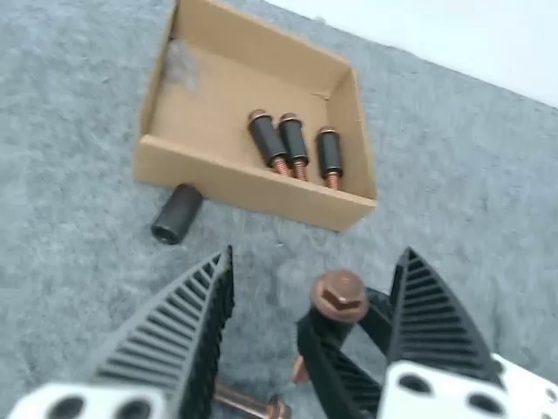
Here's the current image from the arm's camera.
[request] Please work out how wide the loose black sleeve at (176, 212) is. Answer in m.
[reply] 0.02
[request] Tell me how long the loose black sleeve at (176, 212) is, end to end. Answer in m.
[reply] 0.04
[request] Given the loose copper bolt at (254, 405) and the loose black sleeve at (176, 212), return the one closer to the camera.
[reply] loose copper bolt
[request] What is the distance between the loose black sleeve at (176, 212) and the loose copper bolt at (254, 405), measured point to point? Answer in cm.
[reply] 11
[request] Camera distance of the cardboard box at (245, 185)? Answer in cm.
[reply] 24
